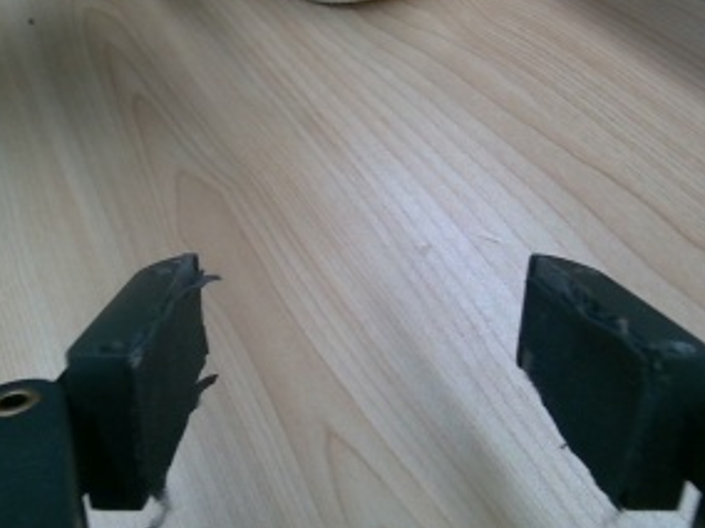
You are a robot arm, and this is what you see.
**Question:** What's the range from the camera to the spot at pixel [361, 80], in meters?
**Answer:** The spot at pixel [361, 80] sits about 0.230 meters away.

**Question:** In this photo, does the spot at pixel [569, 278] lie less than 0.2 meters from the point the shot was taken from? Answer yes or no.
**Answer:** yes

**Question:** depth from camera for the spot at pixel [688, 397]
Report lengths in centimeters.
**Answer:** It's roughly 6.8 centimeters from the lens.

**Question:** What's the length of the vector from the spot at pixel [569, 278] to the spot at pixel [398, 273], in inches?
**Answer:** About 4.1 inches.

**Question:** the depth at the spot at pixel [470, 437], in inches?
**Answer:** It's about 6.2 inches away.

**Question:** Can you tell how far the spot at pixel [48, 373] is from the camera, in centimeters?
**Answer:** Its depth is about 19.4 centimeters.

